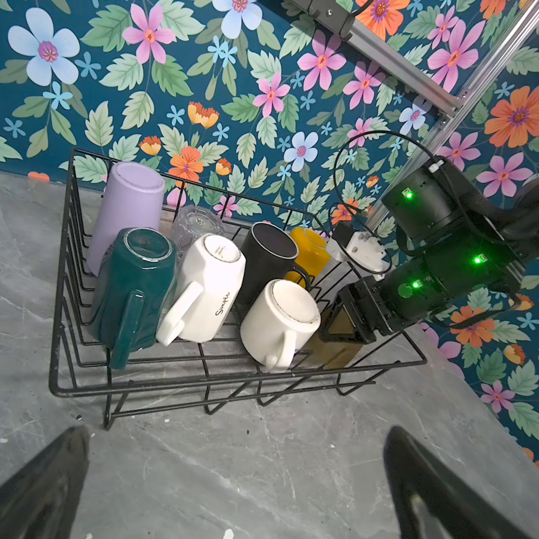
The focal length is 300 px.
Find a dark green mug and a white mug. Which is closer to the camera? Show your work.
Dark green mug: pixel (139, 264), depth: about 27.7 cm
White mug: pixel (282, 319), depth: about 36.0 cm
Comparison: 27.7 < 36.0
Closer to the camera: dark green mug
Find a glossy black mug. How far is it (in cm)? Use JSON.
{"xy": [270, 249], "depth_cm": 42.0}
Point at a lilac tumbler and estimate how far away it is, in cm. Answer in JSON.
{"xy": [130, 208], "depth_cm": 33.9}
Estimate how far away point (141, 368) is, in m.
0.35
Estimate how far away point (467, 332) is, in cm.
70.9
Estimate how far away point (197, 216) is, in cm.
42.3
